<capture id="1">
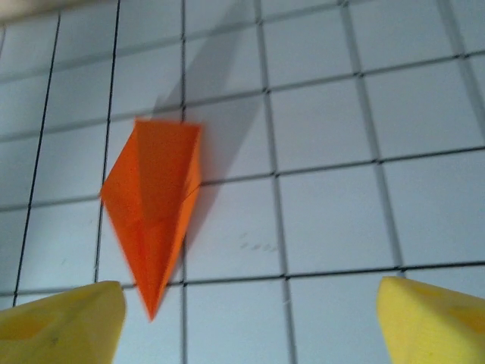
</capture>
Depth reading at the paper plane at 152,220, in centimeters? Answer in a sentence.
Along the camera's viewing axis, the paper plane at 152,220 is 28.8 centimetres out.

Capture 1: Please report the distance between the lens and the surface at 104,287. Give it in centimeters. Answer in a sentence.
The distance from the camera to the surface at 104,287 is 8.5 centimetres.

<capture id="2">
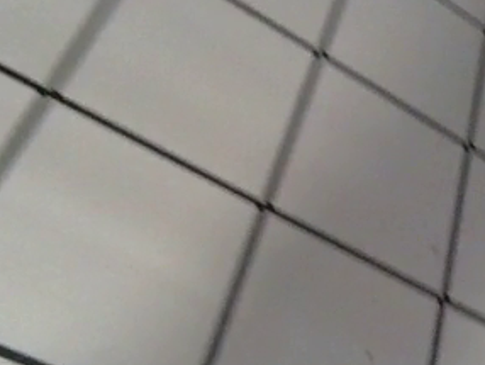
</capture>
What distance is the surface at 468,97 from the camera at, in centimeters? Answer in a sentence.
From where the picture was taken, the surface at 468,97 is about 38.8 centimetres away.

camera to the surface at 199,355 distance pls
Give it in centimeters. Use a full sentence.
The distance between the camera and the surface at 199,355 comes out to 25.7 centimetres.

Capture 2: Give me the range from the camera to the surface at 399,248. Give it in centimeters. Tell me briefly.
The surface at 399,248 sits 31.7 centimetres from the camera.

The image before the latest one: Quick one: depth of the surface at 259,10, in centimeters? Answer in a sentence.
Looking through the camera, the surface at 259,10 is about 37.1 centimetres away.

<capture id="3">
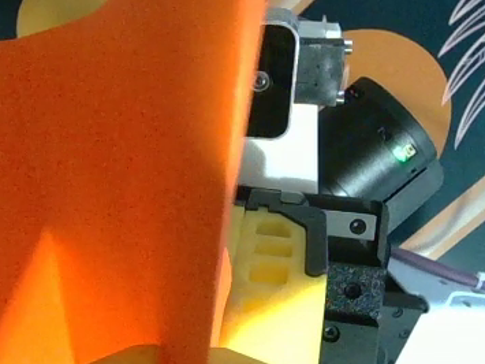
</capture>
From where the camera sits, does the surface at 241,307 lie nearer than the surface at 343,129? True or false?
true

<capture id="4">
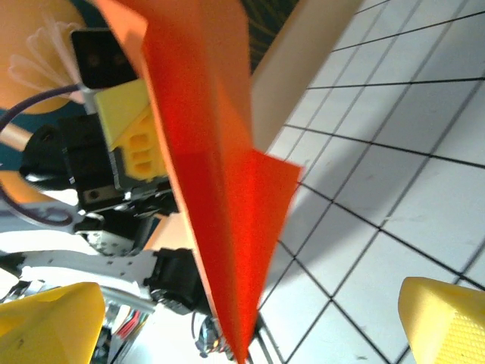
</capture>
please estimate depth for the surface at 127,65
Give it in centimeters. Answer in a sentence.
By my estimate, the surface at 127,65 is 22.7 centimetres from the camera.

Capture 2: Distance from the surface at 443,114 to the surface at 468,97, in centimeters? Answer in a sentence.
The real-world distance between the surface at 468,97 and the surface at 443,114 is approximately 2.8 centimetres.

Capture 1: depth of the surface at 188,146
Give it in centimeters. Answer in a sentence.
The surface at 188,146 lies at roughly 31.7 centimetres from the camera.

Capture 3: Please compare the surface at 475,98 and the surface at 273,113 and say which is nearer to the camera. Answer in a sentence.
Out of the surface at 475,98 and the surface at 273,113, closest to the camera is the surface at 273,113.

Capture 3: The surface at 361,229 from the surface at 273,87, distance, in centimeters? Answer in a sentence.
A straight line from the surface at 361,229 to the surface at 273,87 would be 6.2 centimetres long.

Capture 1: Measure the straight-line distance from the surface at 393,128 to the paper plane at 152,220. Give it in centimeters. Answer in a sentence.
The distance of the surface at 393,128 from the paper plane at 152,220 is about 25.3 centimetres.

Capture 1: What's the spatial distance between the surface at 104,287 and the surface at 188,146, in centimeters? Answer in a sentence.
The straight-line distance between the surface at 104,287 and the surface at 188,146 is 24.3 centimetres.

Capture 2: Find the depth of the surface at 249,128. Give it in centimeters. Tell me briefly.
The surface at 249,128 sits 31.5 centimetres from the camera.

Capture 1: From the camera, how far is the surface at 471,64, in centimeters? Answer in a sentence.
In camera coordinates, the surface at 471,64 has a depth of 29.6 centimetres.

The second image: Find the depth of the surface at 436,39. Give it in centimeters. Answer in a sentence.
The camera is separated from the surface at 436,39 by 39.9 centimetres.

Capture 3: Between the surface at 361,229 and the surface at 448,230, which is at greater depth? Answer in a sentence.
Between the surface at 361,229 and the surface at 448,230, the greater distance from the camera belongs to the surface at 448,230.

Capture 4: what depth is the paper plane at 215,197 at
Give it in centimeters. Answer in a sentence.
From the lens, the paper plane at 215,197 is about 12.2 centimetres away.

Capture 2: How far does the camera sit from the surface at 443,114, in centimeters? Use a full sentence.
The distance between the camera and the surface at 443,114 comes out to 37.2 centimetres.

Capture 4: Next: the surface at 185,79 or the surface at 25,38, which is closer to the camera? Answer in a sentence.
Measured from the camera, the closer of the surface at 185,79 and the surface at 25,38 is the surface at 185,79.

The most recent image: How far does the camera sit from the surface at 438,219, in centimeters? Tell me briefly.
The surface at 438,219 is at a depth of 29.3 centimetres.

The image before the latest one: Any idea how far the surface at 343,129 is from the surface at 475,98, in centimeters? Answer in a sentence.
The actual distance between the surface at 343,129 and the surface at 475,98 is close to 48.6 centimetres.

